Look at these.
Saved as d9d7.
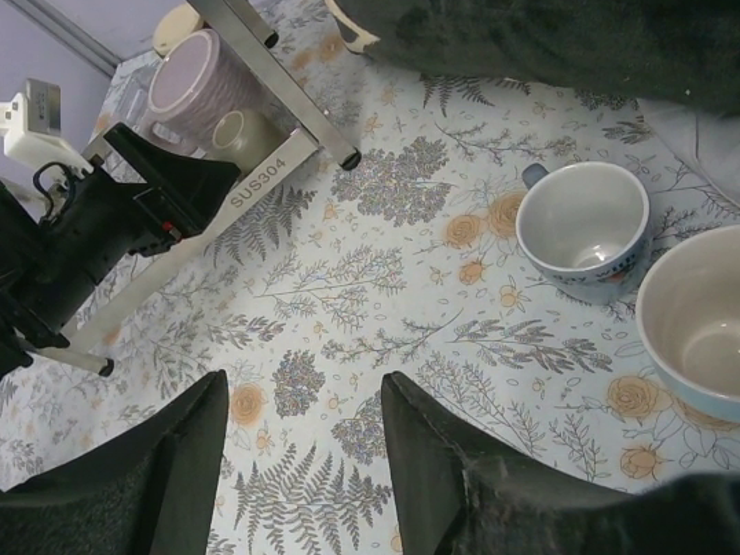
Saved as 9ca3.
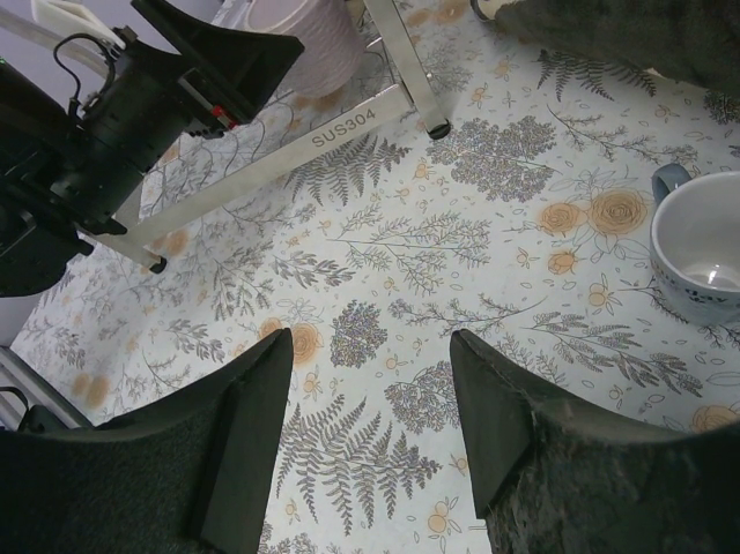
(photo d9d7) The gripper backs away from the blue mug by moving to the left.
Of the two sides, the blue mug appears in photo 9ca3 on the right.
